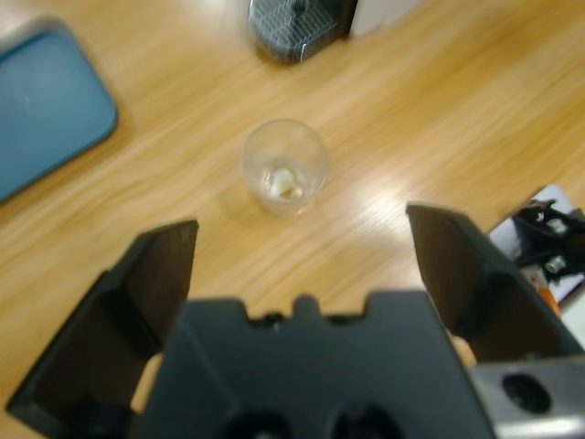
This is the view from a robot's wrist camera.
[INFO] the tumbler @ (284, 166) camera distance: 30 centimetres
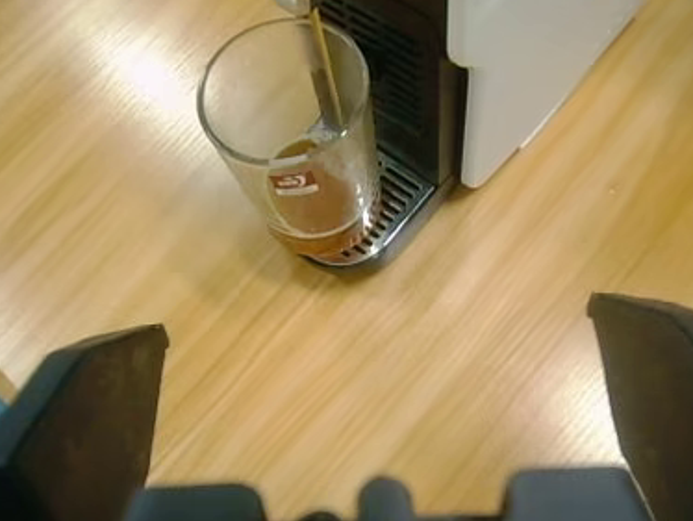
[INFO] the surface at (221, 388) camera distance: 30 centimetres
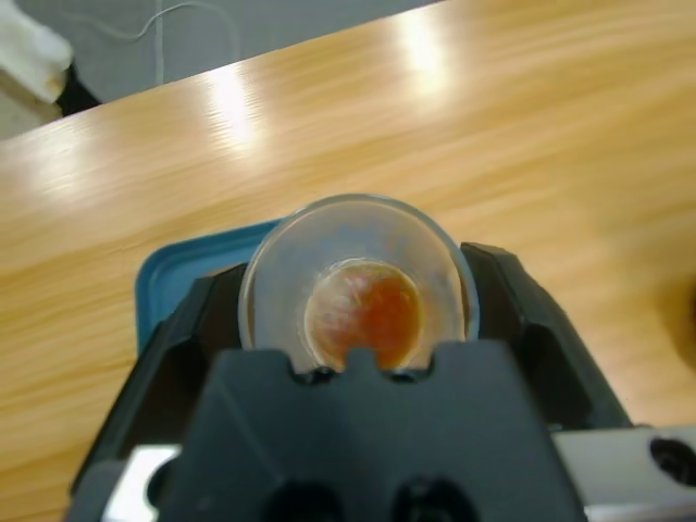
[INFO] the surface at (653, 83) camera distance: 28 centimetres
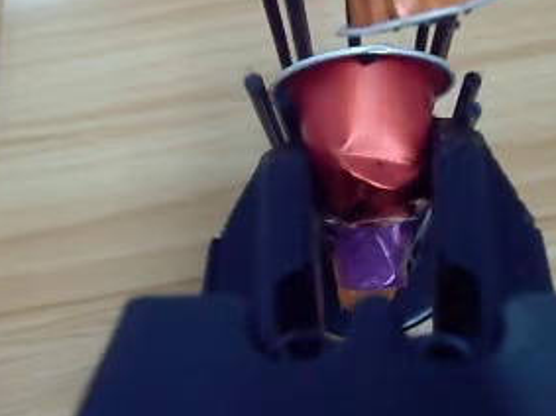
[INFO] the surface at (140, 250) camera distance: 32 centimetres
